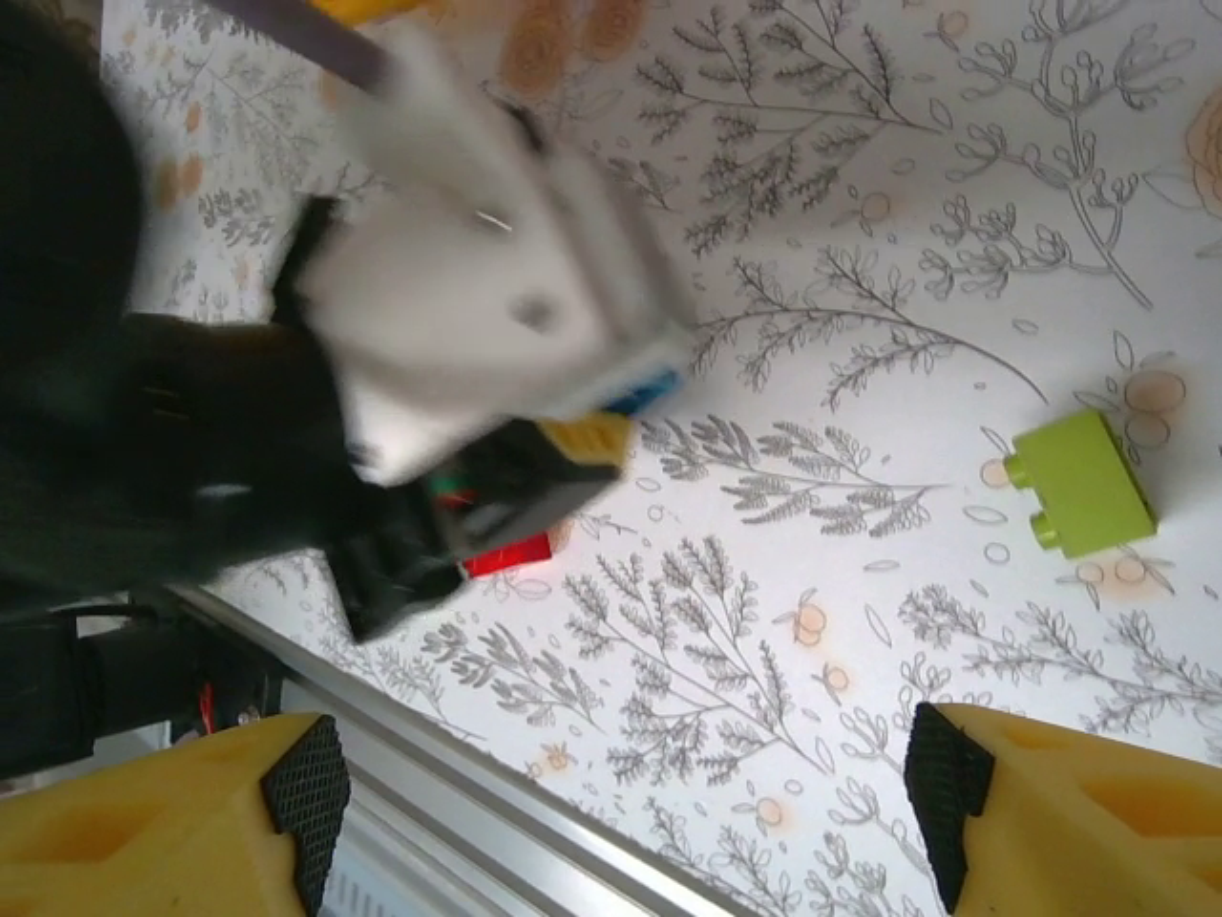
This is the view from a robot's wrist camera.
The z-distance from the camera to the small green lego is 17 centimetres.
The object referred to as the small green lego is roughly 3 centimetres long.
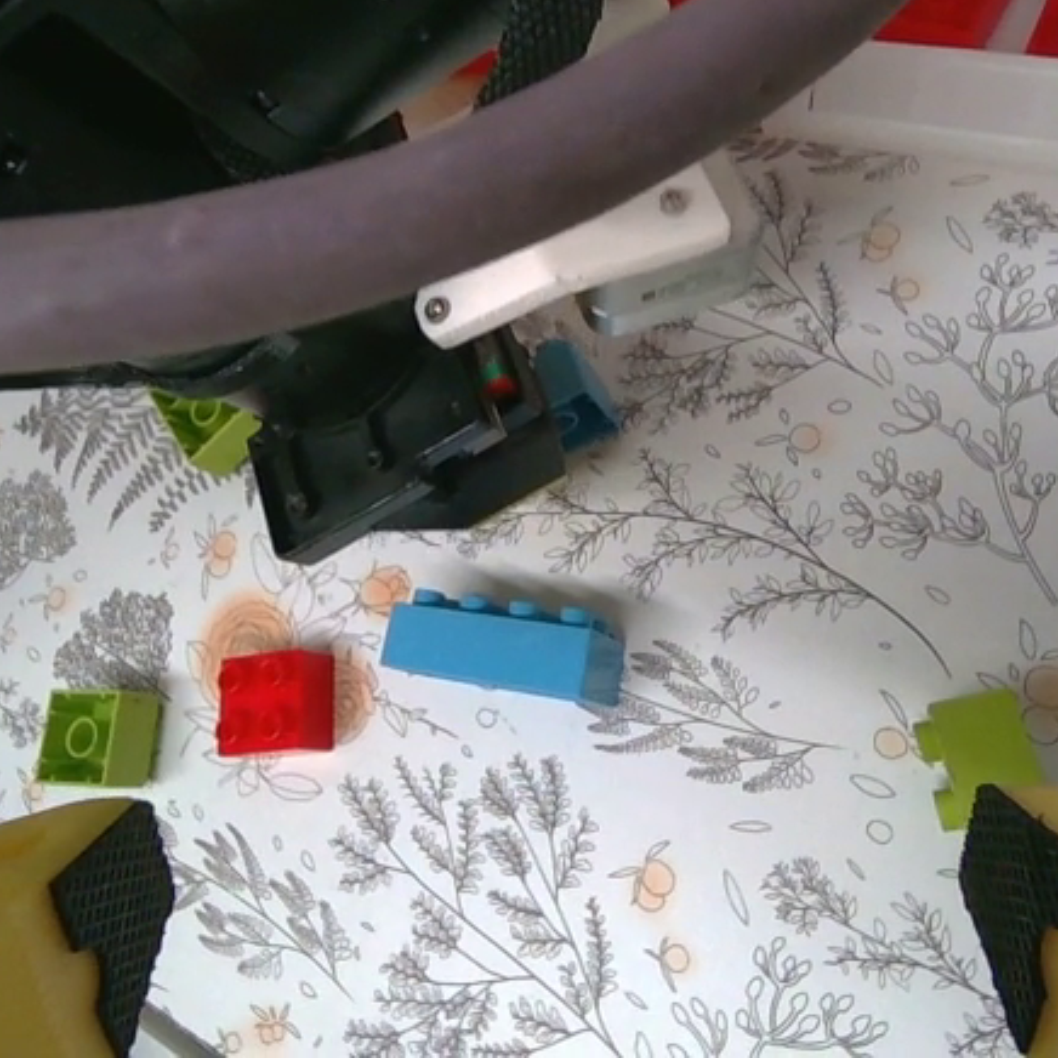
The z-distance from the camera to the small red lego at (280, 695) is 30 centimetres.
